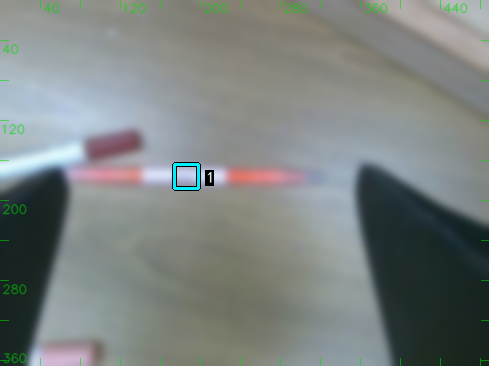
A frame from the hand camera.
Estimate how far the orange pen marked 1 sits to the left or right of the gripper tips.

Something like 1.8 centimetres to the left.

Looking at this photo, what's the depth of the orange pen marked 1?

That's 30.2 centimetres.

